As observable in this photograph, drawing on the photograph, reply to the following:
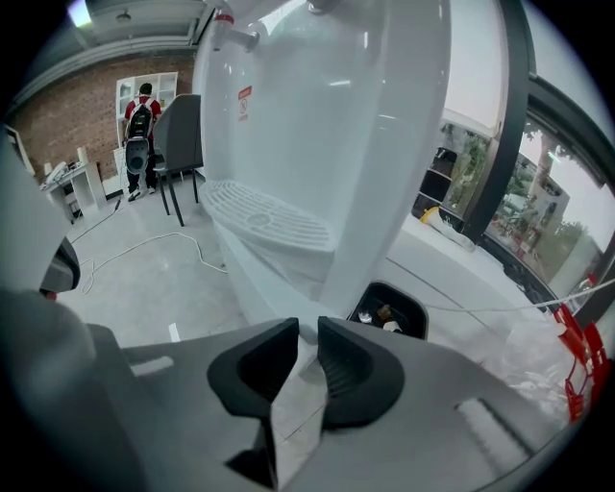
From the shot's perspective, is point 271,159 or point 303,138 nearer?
point 303,138

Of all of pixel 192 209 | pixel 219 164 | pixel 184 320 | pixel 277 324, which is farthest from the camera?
pixel 192 209

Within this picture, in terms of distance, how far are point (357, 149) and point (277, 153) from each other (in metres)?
0.083

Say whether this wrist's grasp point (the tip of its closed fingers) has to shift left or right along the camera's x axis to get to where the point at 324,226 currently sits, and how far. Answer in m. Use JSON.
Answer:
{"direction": "right", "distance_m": 0.022}

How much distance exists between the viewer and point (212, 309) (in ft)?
1.564

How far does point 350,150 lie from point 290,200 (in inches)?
2.90

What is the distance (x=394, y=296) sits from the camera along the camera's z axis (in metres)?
0.381

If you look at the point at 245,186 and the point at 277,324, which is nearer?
the point at 277,324

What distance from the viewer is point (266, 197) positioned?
157 millimetres

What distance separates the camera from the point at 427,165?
1.79 inches

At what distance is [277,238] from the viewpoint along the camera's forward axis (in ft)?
0.332

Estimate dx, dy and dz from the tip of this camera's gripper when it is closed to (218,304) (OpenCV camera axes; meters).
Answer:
(-0.342, 0.186, 0.393)

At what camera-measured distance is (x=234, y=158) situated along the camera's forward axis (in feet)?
0.597

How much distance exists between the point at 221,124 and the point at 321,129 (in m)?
0.186

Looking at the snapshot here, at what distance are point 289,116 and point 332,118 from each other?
1.75 inches

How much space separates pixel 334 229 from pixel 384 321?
1.317ft

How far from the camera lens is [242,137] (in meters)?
0.153

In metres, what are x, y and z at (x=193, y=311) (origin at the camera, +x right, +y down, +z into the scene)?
(-0.443, 0.267, 0.452)

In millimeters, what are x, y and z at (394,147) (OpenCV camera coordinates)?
(37, -41, 49)

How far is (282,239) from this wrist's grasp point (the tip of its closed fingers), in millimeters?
57

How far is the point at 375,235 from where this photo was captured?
0.228ft

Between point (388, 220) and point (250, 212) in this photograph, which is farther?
point (250, 212)

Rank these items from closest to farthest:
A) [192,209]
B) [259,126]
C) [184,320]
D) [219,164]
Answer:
[259,126] < [219,164] < [184,320] < [192,209]

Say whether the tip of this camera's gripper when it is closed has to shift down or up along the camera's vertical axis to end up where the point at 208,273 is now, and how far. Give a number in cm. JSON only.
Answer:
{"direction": "down", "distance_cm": 8.8}

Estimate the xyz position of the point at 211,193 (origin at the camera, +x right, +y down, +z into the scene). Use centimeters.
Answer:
(-12.3, -6.6, 16.4)

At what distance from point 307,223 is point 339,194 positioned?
0.035m

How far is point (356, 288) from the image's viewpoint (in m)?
0.091
